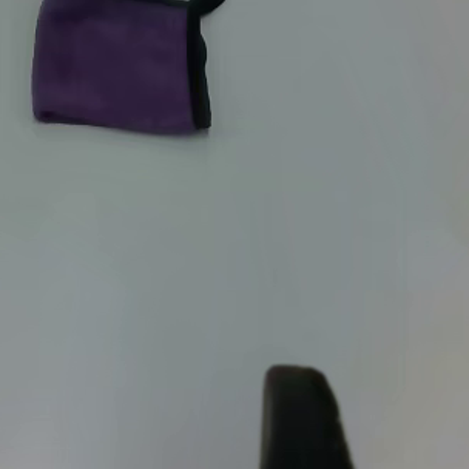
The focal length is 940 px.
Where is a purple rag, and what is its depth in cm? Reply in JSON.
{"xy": [116, 57], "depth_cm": 60.6}
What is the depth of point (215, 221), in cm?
55.7
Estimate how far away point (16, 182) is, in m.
0.56
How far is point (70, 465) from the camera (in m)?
0.47
